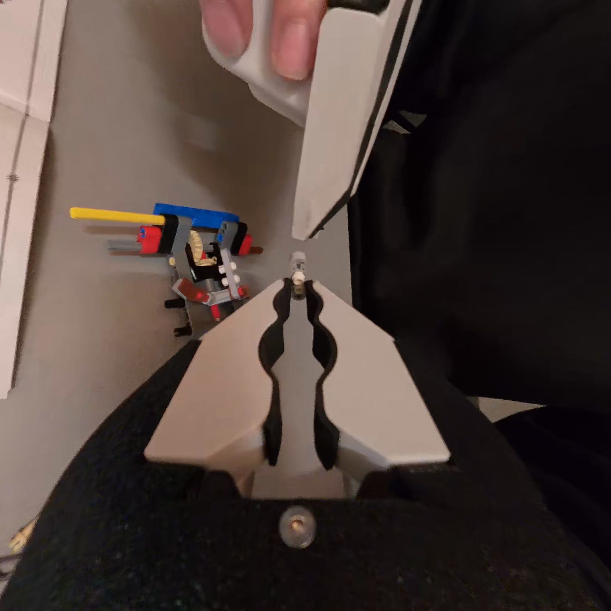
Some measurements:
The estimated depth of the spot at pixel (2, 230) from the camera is 4.9 in.
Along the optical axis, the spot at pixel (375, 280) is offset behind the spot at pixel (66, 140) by 6.5 in.
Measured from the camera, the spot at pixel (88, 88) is 6.6 in away.
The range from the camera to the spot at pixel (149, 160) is 7.3 in.
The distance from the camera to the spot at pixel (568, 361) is 9.6 in.
